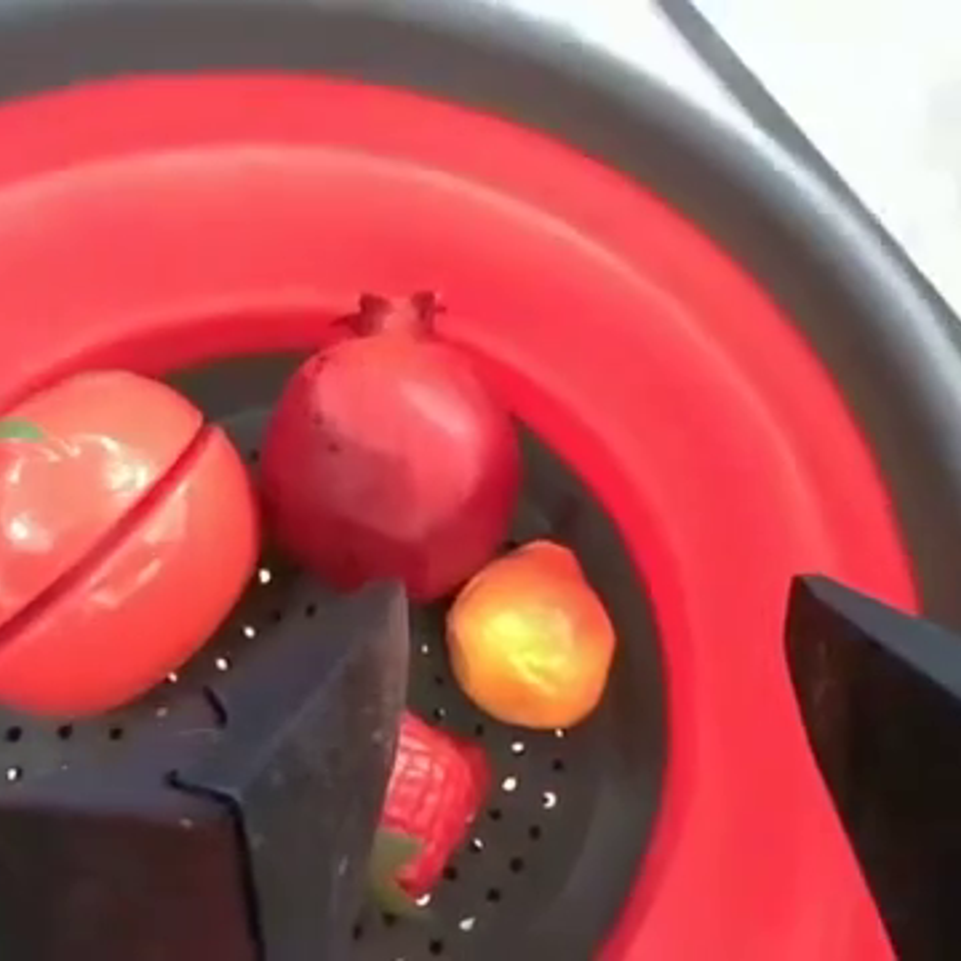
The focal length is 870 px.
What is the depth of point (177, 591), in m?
0.133
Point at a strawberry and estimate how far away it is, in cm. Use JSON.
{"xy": [420, 796], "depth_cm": 14.0}
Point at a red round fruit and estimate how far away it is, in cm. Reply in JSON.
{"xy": [60, 545], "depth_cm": 12.3}
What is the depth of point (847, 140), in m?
1.572
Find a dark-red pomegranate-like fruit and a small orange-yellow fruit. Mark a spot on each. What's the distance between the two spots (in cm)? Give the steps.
Dark-red pomegranate-like fruit: at (385, 460), depth ~ 14.1 cm
Small orange-yellow fruit: at (532, 636), depth ~ 14.8 cm
Offset in the image plane ~ 3.8 cm
Depth offset = 14.8 - 14.1 = 0.7 cm
Total distance = sqrt(offset in the image plane**2 + depth offset**2) = sqrt(3.8**2 + 0.7**2) = 3.9 cm
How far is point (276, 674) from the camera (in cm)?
7.8
